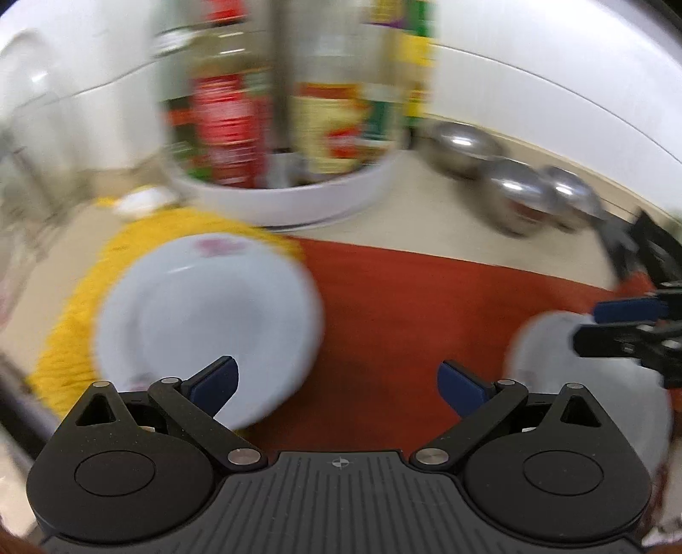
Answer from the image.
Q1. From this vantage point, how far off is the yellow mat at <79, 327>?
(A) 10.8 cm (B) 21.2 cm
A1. (B) 21.2 cm

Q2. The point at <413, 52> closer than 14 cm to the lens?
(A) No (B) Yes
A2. (A) No

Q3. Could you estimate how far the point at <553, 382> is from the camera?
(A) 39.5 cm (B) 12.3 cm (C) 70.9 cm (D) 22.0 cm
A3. (D) 22.0 cm

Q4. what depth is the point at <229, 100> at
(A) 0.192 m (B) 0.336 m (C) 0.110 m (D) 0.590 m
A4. (A) 0.192 m

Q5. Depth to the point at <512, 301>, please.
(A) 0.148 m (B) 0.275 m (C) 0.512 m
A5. (B) 0.275 m

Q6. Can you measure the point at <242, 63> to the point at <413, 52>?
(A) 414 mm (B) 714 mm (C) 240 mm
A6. (C) 240 mm

